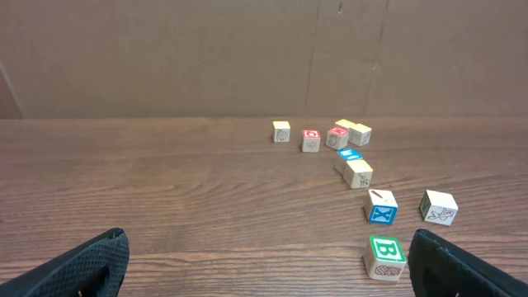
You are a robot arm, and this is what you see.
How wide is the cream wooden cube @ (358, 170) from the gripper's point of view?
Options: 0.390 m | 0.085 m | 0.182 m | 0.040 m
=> 0.040 m
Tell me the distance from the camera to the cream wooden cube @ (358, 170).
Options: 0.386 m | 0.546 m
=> 0.386 m
